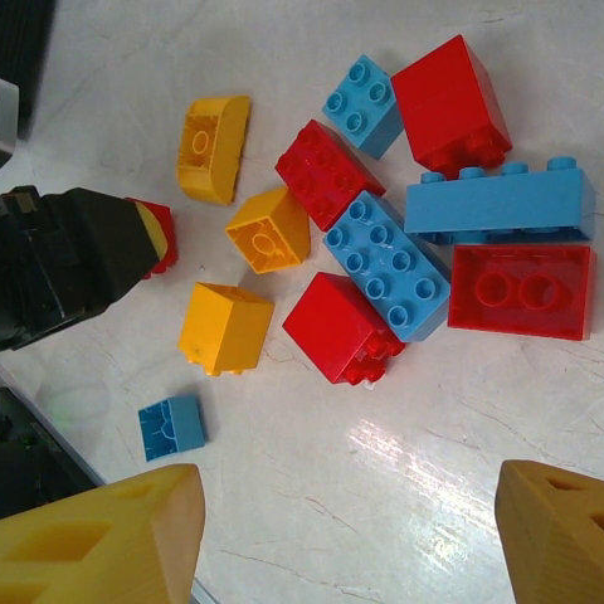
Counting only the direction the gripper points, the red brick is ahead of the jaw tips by 0.115 metres.
